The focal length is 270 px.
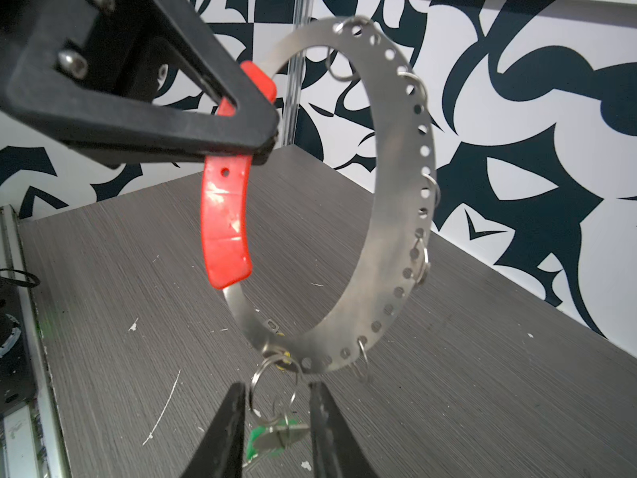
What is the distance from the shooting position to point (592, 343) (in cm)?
52.3

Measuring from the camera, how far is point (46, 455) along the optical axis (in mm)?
236

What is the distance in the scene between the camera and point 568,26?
0.467 metres

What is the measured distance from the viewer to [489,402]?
39.7 cm

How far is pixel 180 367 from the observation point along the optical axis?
0.325 metres

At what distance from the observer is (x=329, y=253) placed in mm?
541

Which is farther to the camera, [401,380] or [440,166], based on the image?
[440,166]

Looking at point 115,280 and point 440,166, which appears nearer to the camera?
point 115,280

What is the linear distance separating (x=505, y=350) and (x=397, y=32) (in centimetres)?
61.1

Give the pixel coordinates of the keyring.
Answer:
(399, 173)

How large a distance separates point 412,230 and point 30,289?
534 mm

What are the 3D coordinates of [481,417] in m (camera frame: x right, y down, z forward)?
(0.207, 0.217, 0.380)

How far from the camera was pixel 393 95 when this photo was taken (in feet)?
0.381

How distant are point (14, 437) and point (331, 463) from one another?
15.53 inches

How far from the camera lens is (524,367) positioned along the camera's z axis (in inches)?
17.81

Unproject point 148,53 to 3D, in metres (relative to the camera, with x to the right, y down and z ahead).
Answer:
(-0.068, -0.070, 0.099)

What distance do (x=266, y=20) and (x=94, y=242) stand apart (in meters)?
0.635

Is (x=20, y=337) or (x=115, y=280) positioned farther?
(x=115, y=280)
